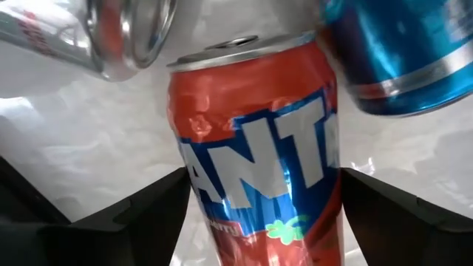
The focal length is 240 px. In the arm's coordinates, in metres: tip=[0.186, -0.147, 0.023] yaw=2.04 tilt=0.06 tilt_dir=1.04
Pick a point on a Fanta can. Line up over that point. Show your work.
Fanta can: at (254, 148)
Spot straight below the gripper: (254, 148)
Gap right in the image ≈ -0.007 m
Gap up in the image ≈ 0.030 m
Image right, in the arm's axes = (cos(yaw), sin(yaw)) = (cos(2.04), sin(2.04)) = (-0.452, 0.892)
Image up, in the arm's axes = (-sin(yaw), cos(yaw)) = (-0.892, -0.452)
Move = gap right · image right + gap up · image up = -0.007 · (-0.452, 0.892) + 0.030 · (-0.892, -0.452) = (-0.024, -0.020) m
New position = tip + move = (0.186, -0.147) + (-0.024, -0.020) = (0.162, -0.167) m
Distance to move = √((-0.024)² + (-0.020)²) = 0.031 m
Already lined up (within 0.02 m)? 0.031 ≥ 0.02, so no
